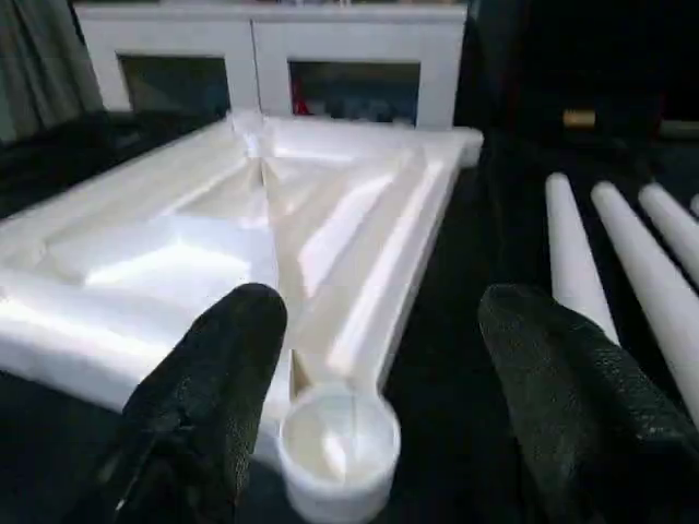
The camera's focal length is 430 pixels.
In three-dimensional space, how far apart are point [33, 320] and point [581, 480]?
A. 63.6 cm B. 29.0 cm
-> B. 29.0 cm
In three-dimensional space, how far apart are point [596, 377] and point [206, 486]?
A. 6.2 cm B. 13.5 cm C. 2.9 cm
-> A. 6.2 cm
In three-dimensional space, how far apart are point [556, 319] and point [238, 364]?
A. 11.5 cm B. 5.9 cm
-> B. 5.9 cm
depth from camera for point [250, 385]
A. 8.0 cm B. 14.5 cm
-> A. 8.0 cm
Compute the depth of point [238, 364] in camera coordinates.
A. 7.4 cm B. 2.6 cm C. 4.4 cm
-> A. 7.4 cm
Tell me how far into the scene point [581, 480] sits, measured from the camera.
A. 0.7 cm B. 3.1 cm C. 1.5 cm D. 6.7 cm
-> D. 6.7 cm
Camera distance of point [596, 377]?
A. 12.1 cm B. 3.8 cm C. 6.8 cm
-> C. 6.8 cm
